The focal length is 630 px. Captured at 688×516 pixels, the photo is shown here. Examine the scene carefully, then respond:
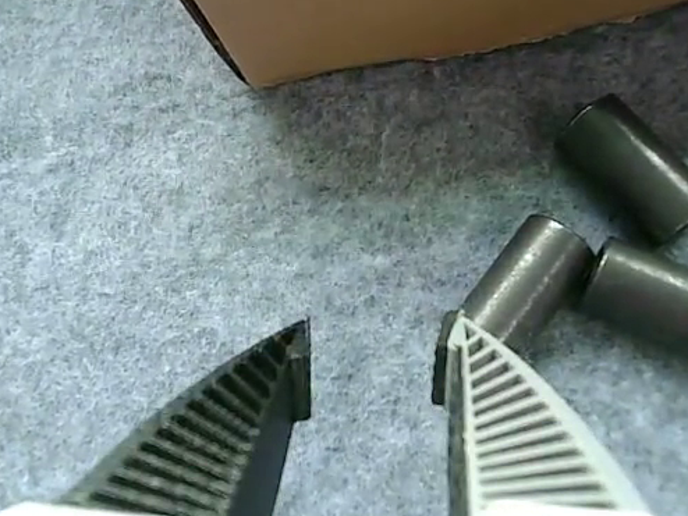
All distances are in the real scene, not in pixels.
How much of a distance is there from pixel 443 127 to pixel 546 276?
0.045 metres

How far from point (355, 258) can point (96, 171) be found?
0.236 feet

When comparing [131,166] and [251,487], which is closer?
[251,487]

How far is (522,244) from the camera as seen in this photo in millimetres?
133

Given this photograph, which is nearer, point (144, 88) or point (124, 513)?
point (124, 513)

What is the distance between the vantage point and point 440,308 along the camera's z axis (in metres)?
0.144

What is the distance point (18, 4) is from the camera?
7.02 inches

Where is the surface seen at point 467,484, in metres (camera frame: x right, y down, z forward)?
(0.016, 0.030, 0.085)

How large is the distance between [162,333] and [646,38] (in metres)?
0.134

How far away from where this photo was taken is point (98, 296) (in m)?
0.155

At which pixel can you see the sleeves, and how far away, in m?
(669, 305), 0.126 m

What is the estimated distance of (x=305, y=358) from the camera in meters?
0.116

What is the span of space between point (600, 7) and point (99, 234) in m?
0.130

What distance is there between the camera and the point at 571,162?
0.143 m

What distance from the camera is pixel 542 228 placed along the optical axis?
0.432 feet

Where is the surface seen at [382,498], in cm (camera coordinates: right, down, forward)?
(0.8, 5.1, 13.7)

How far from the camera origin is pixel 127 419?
0.147m
